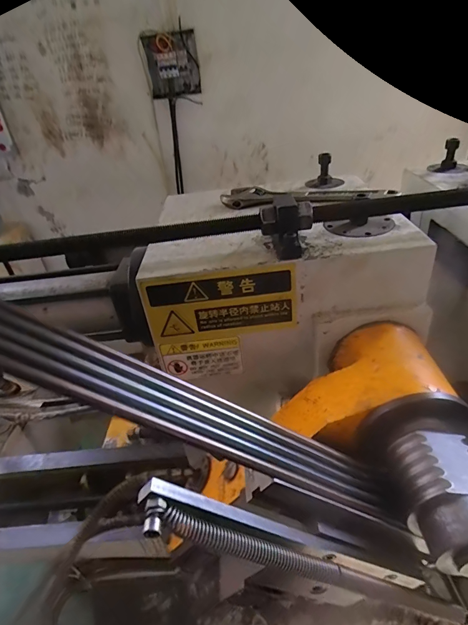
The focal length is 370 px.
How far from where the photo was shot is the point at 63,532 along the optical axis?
966mm

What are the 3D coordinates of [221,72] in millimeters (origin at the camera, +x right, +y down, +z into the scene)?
(-48, -894, 1399)

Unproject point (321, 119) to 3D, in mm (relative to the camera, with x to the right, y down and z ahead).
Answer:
(367, -814, 1579)

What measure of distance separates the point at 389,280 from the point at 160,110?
1.296 m

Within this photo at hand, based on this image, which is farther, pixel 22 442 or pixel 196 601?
pixel 22 442

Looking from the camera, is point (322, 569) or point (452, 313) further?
point (452, 313)

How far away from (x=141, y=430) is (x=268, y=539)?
0.966m

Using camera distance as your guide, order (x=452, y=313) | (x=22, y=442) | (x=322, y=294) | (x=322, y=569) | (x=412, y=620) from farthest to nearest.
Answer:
(x=22, y=442), (x=412, y=620), (x=452, y=313), (x=322, y=294), (x=322, y=569)

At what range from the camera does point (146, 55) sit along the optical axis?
131.5cm

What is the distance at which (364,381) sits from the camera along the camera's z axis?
42.2 cm

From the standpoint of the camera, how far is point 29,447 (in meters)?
1.230

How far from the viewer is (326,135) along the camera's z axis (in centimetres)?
160.5

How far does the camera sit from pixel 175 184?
162.0 cm

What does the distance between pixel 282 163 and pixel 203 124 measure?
377mm

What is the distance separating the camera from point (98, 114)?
1.376 meters

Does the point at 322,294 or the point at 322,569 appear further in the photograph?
the point at 322,294

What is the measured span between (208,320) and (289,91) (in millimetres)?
1376

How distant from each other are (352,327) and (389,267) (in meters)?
0.089

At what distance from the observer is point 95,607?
105.9 centimetres

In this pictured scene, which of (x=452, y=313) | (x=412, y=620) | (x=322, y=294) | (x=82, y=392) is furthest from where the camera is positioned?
(x=412, y=620)

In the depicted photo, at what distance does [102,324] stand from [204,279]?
201mm

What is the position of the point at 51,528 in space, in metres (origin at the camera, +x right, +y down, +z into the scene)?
(-0.469, 0.554, 0.963)

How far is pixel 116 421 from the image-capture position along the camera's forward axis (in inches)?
49.61
